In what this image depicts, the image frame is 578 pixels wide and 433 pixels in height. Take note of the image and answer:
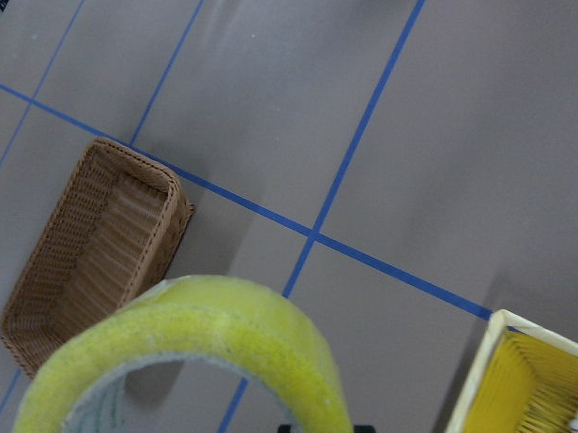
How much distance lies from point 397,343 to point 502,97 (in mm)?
273

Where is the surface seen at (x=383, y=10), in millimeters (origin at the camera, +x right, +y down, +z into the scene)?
(120, -262, 548)

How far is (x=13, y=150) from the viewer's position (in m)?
0.947

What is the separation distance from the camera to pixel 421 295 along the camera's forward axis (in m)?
0.428

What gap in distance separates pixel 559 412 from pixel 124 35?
89.3cm

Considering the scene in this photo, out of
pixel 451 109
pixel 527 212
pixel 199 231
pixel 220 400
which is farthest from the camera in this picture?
pixel 199 231

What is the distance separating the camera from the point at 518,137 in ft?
1.392

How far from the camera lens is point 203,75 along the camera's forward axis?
27.17 inches

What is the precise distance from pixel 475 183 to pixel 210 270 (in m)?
0.337

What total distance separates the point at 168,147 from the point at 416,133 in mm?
389

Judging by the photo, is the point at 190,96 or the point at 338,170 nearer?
the point at 338,170

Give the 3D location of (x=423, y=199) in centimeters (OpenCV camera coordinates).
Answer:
(14.1, -1.8, 45.5)

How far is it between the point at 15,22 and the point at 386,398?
1.291 meters

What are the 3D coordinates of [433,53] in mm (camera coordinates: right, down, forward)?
(166, -187, 496)

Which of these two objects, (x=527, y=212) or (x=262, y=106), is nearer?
(x=527, y=212)

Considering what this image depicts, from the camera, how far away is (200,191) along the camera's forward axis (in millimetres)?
621

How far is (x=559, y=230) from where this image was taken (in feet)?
1.262

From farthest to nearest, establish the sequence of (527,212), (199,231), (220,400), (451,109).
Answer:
(199,231) > (220,400) > (451,109) > (527,212)

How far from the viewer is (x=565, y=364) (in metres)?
0.316

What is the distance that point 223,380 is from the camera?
0.513m

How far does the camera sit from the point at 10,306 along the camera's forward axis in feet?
2.194

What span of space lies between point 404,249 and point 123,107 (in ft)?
1.900

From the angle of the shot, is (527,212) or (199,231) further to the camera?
(199,231)
